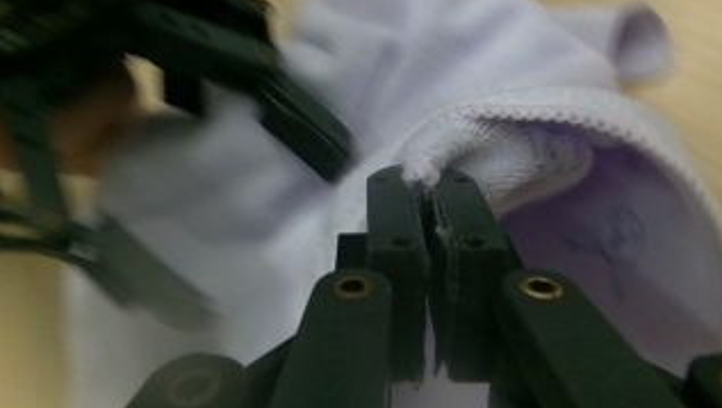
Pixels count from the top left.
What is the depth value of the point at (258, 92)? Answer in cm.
approx. 17.3 centimetres
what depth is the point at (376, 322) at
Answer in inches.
approx. 2.5 inches
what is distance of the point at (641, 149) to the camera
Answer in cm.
approx. 11.4 centimetres
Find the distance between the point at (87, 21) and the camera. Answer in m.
approx. 0.150 metres
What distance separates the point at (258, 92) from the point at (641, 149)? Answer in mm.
approx. 120 millimetres
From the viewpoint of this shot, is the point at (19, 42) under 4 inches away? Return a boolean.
false
